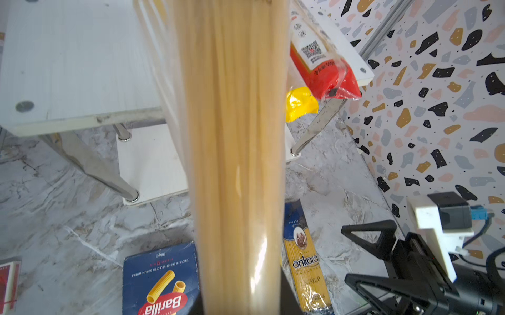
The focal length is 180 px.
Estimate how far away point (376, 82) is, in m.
0.687
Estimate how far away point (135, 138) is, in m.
0.469
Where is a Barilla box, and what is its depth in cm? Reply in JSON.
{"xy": [160, 273], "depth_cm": 35.8}
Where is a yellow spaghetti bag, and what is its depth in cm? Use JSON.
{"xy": [314, 301], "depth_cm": 44.1}
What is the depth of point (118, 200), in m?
0.460
